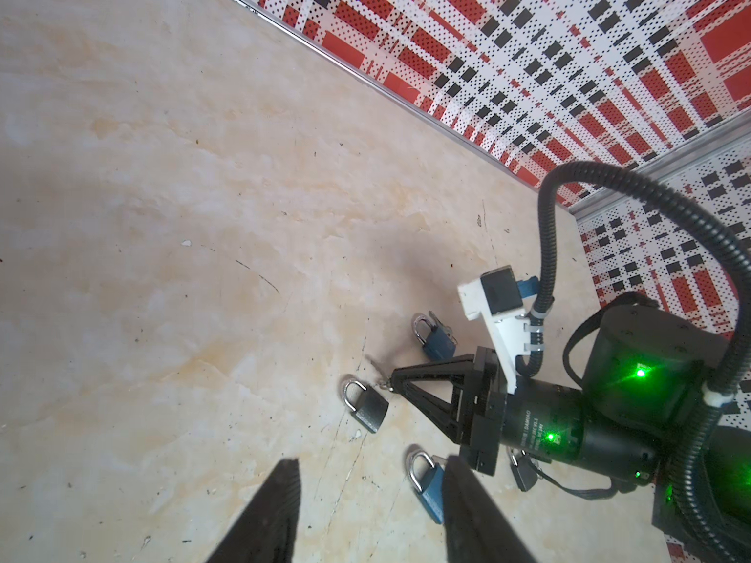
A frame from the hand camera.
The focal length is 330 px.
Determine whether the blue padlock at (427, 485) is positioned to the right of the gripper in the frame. Yes.
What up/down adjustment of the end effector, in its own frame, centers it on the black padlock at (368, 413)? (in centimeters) 15.2 down
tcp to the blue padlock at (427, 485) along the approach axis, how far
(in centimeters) 14.7
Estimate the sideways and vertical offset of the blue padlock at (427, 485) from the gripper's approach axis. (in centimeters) 5.8 right, 21.7 down
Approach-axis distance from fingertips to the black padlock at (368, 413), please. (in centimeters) 17.1
